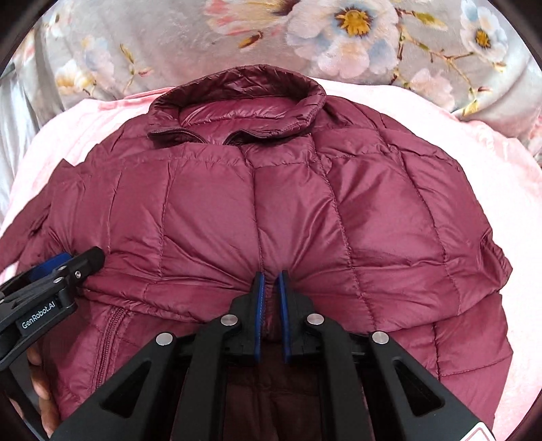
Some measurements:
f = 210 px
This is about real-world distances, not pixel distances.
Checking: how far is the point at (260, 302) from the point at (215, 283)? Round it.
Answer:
It's about 0.03 meters.
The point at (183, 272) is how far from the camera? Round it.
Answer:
That's 0.11 meters.
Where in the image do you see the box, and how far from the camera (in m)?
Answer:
I can't tell, because I don't see any box.
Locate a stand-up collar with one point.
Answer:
(237, 102)
